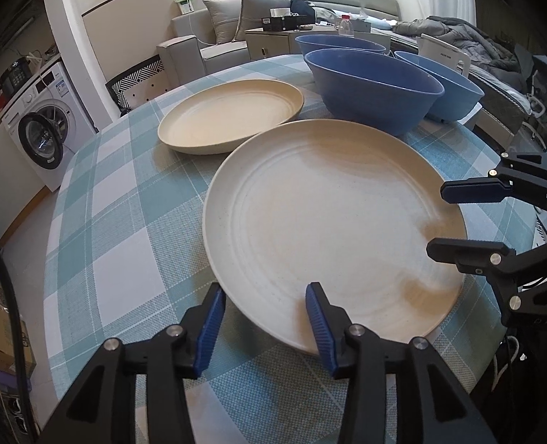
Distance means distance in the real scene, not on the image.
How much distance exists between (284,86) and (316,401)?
36.3 cm

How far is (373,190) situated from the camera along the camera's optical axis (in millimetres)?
173

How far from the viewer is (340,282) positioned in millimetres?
135

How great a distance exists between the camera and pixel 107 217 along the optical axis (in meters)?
0.203

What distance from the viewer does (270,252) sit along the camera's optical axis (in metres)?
0.149

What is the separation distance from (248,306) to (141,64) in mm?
2135

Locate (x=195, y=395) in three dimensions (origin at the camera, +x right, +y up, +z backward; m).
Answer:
(-0.049, -0.113, -0.104)

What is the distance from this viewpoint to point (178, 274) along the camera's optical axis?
15.8cm

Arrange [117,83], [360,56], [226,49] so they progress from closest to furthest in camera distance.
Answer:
[360,56] → [226,49] → [117,83]

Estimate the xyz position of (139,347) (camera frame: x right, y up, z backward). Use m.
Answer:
(-0.053, -0.049, -0.065)

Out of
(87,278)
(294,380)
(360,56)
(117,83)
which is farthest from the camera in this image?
(117,83)

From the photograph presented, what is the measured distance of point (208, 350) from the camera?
0.075 metres

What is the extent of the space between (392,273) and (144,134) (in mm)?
392

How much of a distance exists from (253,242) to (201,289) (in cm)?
5.2

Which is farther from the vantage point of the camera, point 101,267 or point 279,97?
point 279,97

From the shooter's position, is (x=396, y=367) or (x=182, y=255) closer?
(x=396, y=367)

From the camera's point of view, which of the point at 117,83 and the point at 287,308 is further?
the point at 117,83

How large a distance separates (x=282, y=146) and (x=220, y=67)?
131.9 cm

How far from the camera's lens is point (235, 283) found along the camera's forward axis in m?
0.124

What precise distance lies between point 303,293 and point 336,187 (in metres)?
0.092

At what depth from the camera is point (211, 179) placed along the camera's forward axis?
0.706 feet

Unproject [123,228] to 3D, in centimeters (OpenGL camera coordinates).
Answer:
(-15.4, -0.5, -19.1)

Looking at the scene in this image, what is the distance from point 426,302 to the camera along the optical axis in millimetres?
111
